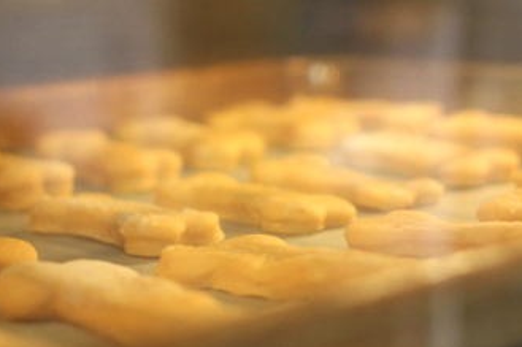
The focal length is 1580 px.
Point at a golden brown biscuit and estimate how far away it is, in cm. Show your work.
Position in the image: (270, 266)
Endpoints: (156, 266), (413, 263)
Size in the image = sqrt((413 - 156)**2 + (266 - 263)**2) = 257 px
Physical size ~ 7.0 cm
Depth = focal length * physical size / size in the image = 1580 * 7.0 / 257 = 43.0 cm
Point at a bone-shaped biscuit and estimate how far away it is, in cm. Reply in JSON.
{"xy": [451, 233], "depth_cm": 45.9}
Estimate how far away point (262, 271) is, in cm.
42.6
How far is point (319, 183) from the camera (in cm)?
53.6
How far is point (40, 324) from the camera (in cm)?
40.8
